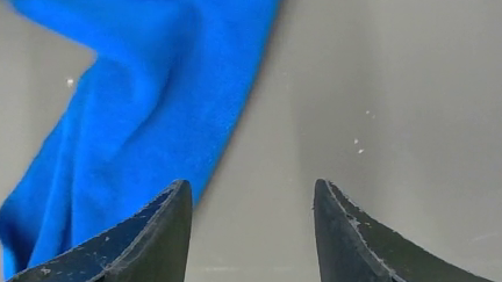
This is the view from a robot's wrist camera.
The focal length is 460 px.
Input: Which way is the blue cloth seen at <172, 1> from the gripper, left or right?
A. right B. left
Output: B.
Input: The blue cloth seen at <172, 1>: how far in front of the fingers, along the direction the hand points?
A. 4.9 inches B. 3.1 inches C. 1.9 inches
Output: A.
